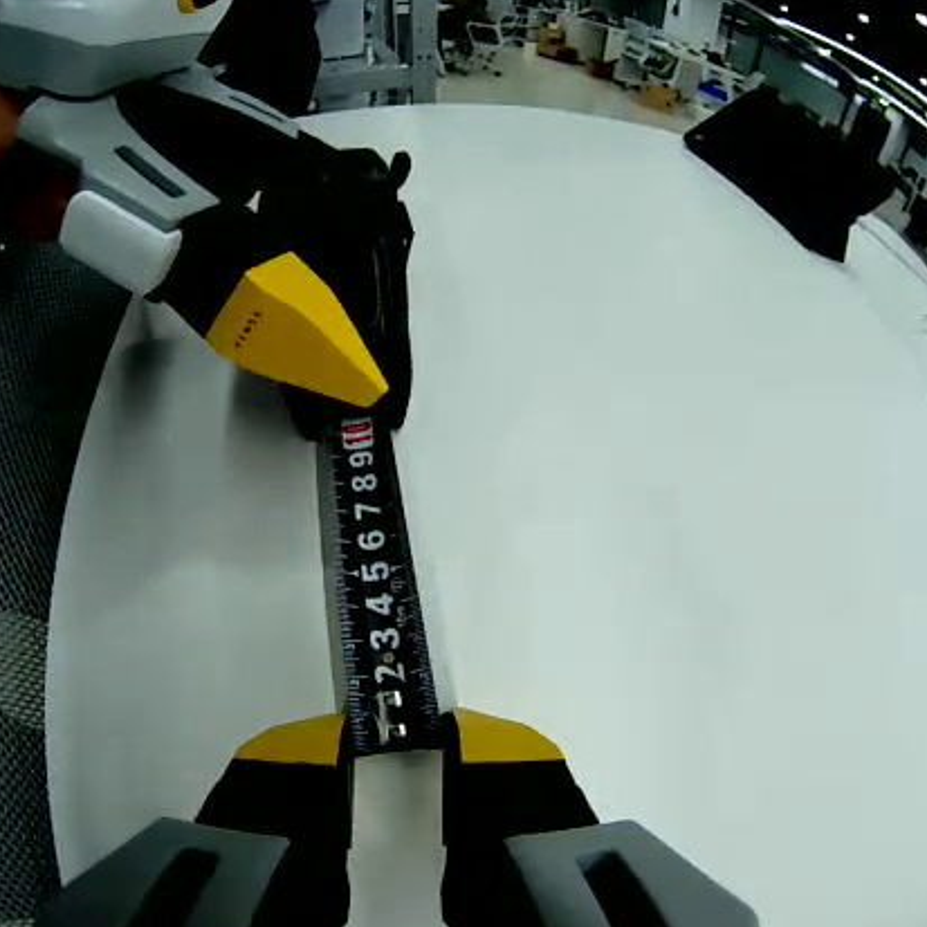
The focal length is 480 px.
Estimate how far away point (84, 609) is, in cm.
13.9
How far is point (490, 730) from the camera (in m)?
0.091
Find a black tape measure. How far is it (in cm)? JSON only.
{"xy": [391, 705], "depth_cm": 10.7}
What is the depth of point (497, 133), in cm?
32.5
